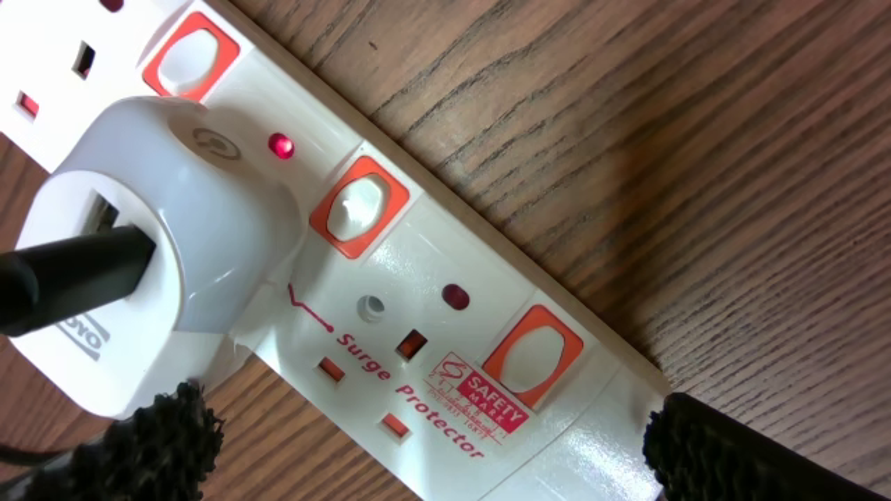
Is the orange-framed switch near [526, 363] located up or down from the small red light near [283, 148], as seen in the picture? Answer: down
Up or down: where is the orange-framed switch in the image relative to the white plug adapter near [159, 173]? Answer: down
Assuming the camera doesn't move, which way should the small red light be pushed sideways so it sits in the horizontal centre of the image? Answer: right
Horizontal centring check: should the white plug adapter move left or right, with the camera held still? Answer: right
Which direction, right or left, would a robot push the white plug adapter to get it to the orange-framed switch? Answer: right
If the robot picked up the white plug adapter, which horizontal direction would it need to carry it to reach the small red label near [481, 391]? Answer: right
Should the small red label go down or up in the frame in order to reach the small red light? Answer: up
